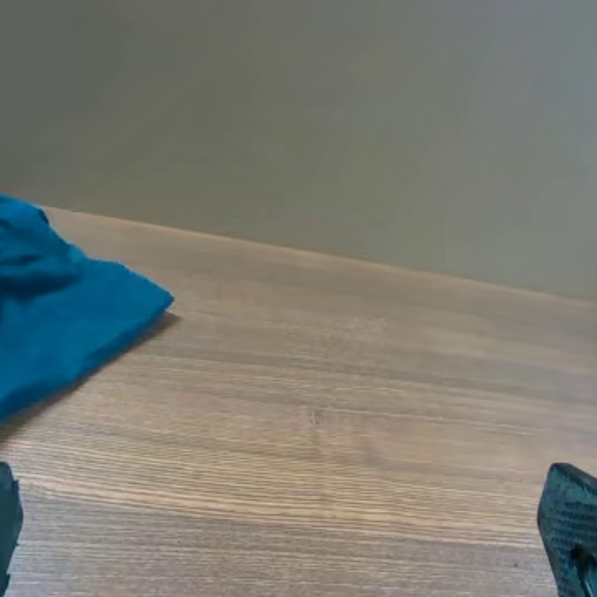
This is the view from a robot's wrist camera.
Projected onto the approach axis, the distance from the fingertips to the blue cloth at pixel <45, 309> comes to 28.3 centimeters.
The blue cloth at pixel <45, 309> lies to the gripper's left.
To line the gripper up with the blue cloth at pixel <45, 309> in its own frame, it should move 17.7 centimeters to the left and 10.9 centimeters down.
